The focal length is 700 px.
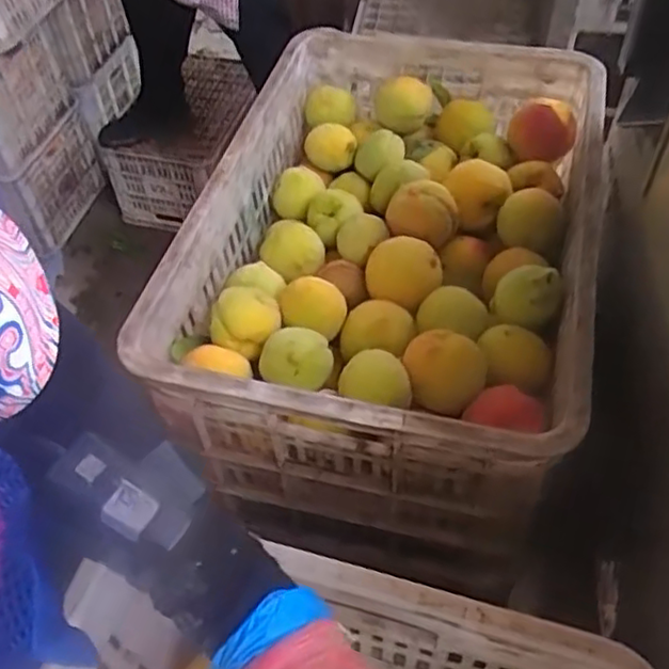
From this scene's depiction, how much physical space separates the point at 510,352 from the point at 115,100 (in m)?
1.777

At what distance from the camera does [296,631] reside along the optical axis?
33.0 cm

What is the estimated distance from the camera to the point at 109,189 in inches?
84.70

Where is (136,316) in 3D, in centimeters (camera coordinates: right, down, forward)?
(-16.0, -1.5, 56.6)

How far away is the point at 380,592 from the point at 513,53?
0.623 meters

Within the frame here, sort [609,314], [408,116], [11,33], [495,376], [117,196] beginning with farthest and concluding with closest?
[117,196], [11,33], [408,116], [609,314], [495,376]

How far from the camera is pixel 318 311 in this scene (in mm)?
647

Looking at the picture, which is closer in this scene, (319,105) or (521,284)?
(521,284)

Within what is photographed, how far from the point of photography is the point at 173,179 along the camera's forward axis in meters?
1.996

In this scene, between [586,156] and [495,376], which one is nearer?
[495,376]

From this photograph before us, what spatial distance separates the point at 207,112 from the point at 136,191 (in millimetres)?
316

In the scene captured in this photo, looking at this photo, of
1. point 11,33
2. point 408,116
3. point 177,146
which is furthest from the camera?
point 177,146

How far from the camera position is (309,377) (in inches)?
23.15

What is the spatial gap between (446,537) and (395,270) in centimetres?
25.0

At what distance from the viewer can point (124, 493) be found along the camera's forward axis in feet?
1.018

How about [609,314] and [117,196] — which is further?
[117,196]

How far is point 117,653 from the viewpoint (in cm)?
48.7

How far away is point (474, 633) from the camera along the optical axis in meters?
0.410

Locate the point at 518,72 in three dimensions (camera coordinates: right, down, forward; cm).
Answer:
(21.3, -30.5, 81.4)

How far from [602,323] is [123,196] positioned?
1.768 meters

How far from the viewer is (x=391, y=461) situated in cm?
55.0

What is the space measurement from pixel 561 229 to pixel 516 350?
163 mm

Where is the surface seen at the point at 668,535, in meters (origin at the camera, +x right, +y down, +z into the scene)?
(0.261, 0.157, 0.547)
